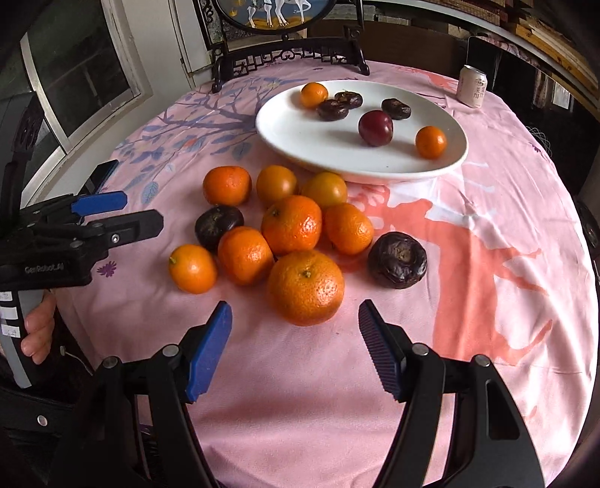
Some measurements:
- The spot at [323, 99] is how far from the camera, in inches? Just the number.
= 10.7
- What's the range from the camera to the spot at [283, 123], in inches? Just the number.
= 10.5
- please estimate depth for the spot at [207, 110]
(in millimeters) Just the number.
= 384
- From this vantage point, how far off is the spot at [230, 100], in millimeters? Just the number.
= 392
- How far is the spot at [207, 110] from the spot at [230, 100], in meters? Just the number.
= 0.052
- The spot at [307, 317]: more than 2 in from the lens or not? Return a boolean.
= True
